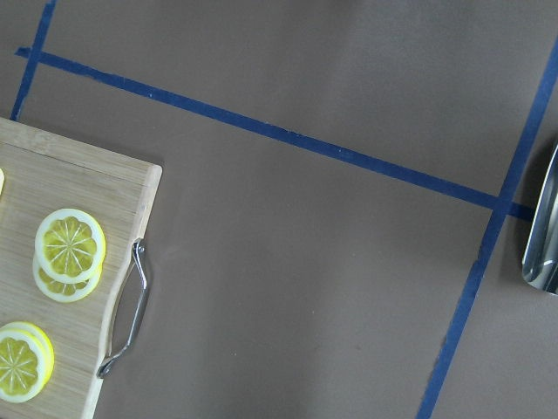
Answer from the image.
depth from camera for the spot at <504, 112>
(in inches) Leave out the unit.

11.7

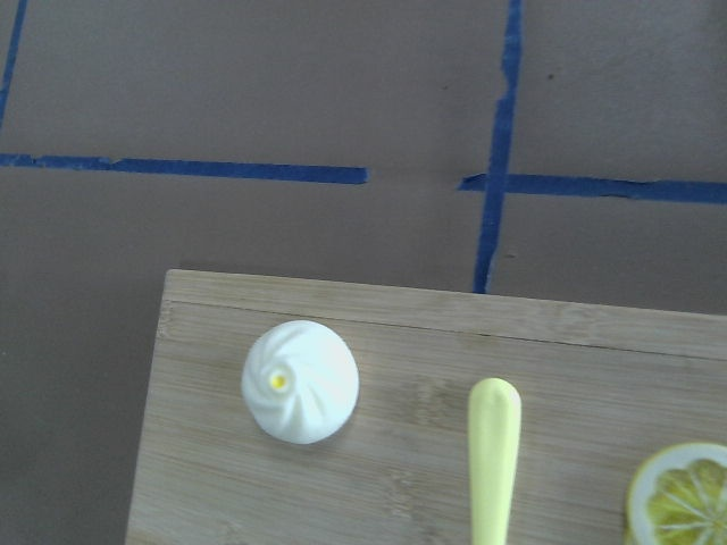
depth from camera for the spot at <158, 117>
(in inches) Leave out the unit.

14.2

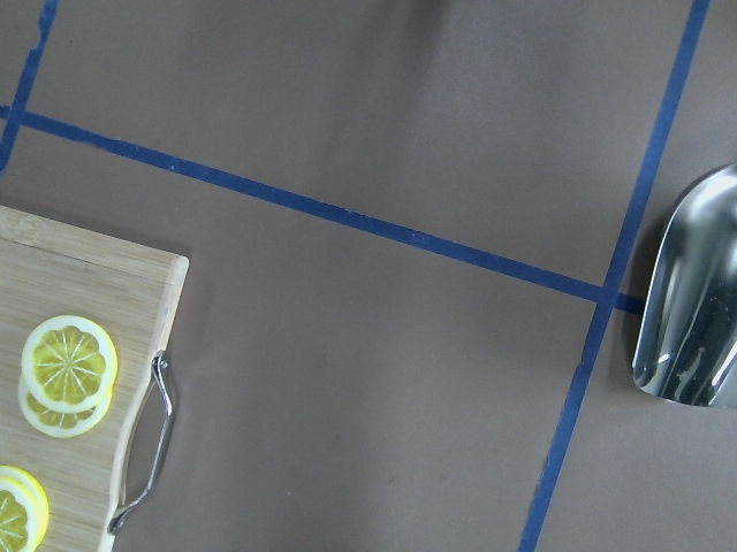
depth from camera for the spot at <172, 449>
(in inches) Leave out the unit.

13.5

